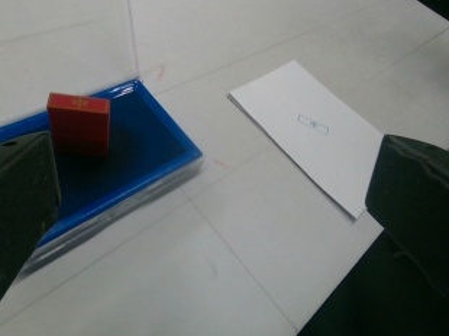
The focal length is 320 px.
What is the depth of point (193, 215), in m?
0.214
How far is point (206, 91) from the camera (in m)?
0.281
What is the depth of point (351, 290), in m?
0.214
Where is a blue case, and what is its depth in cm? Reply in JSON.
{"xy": [131, 154], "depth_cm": 21.1}
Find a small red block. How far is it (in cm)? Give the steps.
Position in the image: (77, 123)
Edge pixels: (49, 122), (108, 128)
Apparent size = sqrt((108 - 49)^2 + (128 - 122)^2) = 59 px
Actual size ≈ 3.3 cm
Depth = focal length * actual size / apparent size = 320 * 3.3 / 59 = 17.9 cm
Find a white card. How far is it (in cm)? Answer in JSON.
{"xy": [307, 132], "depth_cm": 28.2}
